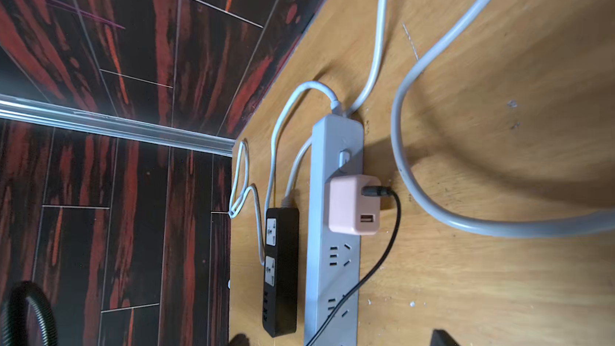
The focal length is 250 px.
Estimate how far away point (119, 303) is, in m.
0.59
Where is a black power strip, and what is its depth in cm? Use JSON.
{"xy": [279, 269], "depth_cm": 31.8}
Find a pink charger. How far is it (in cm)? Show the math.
Position in the image: (353, 207)
Edge pixels: (353, 234), (355, 175)
Span in the image = sqrt((355 - 353)**2 + (234 - 175)**2) = 59 px
True span ~ 3.9 cm
Depth = focal length * true span / span in the image = 250 * 3.9 / 59 = 16.5 cm
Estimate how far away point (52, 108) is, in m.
0.55
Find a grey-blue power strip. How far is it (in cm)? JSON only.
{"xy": [332, 261], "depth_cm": 20.5}
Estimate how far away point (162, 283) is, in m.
0.64
